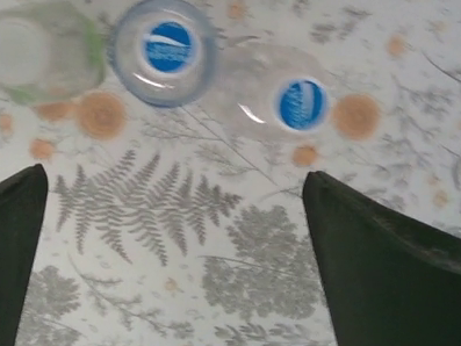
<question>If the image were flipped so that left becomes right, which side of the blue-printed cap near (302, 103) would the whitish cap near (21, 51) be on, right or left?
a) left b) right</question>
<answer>b</answer>
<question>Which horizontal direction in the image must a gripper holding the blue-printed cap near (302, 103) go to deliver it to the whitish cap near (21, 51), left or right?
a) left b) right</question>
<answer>a</answer>
